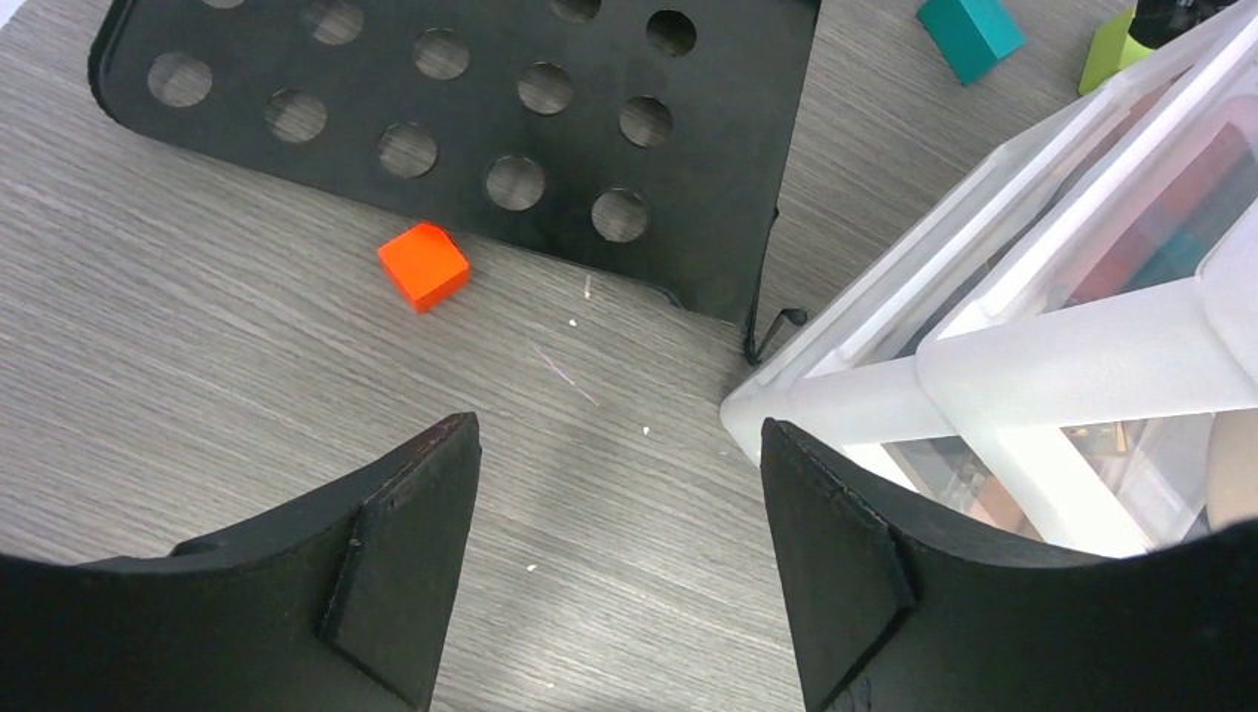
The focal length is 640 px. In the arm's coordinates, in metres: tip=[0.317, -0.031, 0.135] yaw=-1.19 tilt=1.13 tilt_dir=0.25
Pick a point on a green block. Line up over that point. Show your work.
Green block: pixel (1116, 52)
Going straight down, the gripper lands at: (544, 470)
Gap right in the image: about 0.306 m
Gap up in the image: about 0.234 m
Image right, in the arm's axes = (cos(yaw), sin(yaw)) = (cos(-1.19), sin(-1.19)) = (0.372, -0.928)
Image up, in the arm's axes = (-sin(yaw), cos(yaw)) = (0.928, 0.372)
Move = gap right * image right + gap up * image up = 0.306 * (0.372, -0.928) + 0.234 * (0.928, 0.372) = (0.331, -0.197) m
New position = tip + move = (0.317, -0.031) + (0.331, -0.197) = (0.648, -0.228) m
Distance to move = sqrt(0.331^2 + (-0.197)^2) = 0.385 m
Already lined up (within 0.02 m)? 0.385 >= 0.02, so no
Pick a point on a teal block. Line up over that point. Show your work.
Teal block: pixel (963, 36)
Going straight down, the gripper lands at: (544, 470)
Gap right in the image: about 0.210 m
Gap up in the image: about 0.229 m
Image right, in the arm's axes = (cos(yaw), sin(yaw)) = (cos(-1.19), sin(-1.19)) = (0.372, -0.928)
Image up, in the arm's axes = (-sin(yaw), cos(yaw)) = (0.928, 0.372)
Move = gap right * image right + gap up * image up = 0.210 * (0.372, -0.928) + 0.229 * (0.928, 0.372) = (0.291, -0.110) m
New position = tip + move = (0.317, -0.031) + (0.291, -0.110) = (0.608, -0.141) m
Distance to move = sqrt(0.291^2 + (-0.110)^2) = 0.311 m
Already lined up (within 0.02 m)? 0.311 >= 0.02, so no
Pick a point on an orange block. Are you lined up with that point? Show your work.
Orange block: pixel (422, 258)
Going straight down, the gripper lands at: (544, 470)
Gap right in the image: about -0.053 m
Gap up in the image: about 0.076 m
Image right, in the arm's axes = (cos(yaw), sin(yaw)) = (cos(-1.19), sin(-1.19)) = (0.372, -0.928)
Image up, in the arm's axes = (-sin(yaw), cos(yaw)) = (0.928, 0.372)
Move = gap right * image right + gap up * image up = -0.053 * (0.372, -0.928) + 0.076 * (0.928, 0.372) = (0.051, 0.077) m
New position = tip + move = (0.317, -0.031) + (0.051, 0.077) = (0.368, 0.046) m
Distance to move = sqrt(0.051^2 + 0.077^2) = 0.092 m
Lined up (within 0.02 m)? 0.092 >= 0.02, so no
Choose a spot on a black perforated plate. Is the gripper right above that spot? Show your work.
Black perforated plate: pixel (251, 55)
Going straight down, the gripper lands at: (544, 470)
Gap right in the image: about -0.121 m
Gap up in the image: about 0.152 m
Image right, in the arm's axes = (cos(yaw), sin(yaw)) = (cos(-1.19), sin(-1.19)) = (0.372, -0.928)
Image up, in the arm's axes = (-sin(yaw), cos(yaw)) = (0.928, 0.372)
Move = gap right * image right + gap up * image up = -0.121 * (0.372, -0.928) + 0.152 * (0.928, 0.372) = (0.096, 0.169) m
New position = tip + move = (0.317, -0.031) + (0.096, 0.169) = (0.413, 0.138) m
Distance to move = sqrt(0.096^2 + 0.169^2) = 0.194 m
Lined up (within 0.02 m)? 0.194 >= 0.02, so no
